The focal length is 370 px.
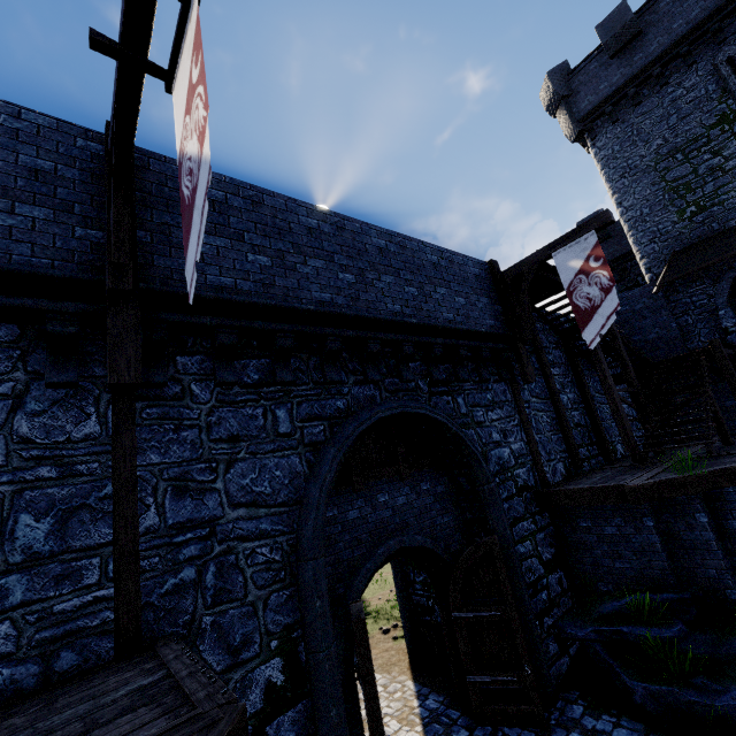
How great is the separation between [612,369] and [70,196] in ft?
63.1

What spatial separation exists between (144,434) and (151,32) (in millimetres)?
4555

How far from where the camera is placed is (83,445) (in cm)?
455

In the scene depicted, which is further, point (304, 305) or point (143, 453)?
point (304, 305)

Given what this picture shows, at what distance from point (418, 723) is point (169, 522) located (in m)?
7.53

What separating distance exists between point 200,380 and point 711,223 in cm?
2026

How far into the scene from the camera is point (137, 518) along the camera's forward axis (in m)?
4.65

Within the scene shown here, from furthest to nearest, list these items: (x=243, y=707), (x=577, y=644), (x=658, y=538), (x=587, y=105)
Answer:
(x=587, y=105)
(x=577, y=644)
(x=658, y=538)
(x=243, y=707)

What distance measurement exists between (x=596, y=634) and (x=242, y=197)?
1125cm

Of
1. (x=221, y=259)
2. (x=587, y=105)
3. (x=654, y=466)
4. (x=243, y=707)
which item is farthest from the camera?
(x=587, y=105)

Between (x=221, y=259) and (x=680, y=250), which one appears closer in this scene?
(x=221, y=259)

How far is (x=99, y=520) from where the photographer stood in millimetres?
4410

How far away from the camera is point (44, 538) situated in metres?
4.08

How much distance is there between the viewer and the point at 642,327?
55.5 feet

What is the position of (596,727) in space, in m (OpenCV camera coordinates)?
(4.23, 6.66, 6.82)

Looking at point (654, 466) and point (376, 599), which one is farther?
point (376, 599)

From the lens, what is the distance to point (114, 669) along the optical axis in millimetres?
3793

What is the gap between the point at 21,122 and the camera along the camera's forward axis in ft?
15.9

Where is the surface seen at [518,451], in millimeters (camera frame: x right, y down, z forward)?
(4148, 2305, 10172)

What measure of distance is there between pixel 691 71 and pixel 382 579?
88.9ft

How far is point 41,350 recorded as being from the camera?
181 inches

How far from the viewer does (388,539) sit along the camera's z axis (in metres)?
7.81

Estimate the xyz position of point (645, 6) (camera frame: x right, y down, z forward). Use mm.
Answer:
(12665, -16493, 16781)
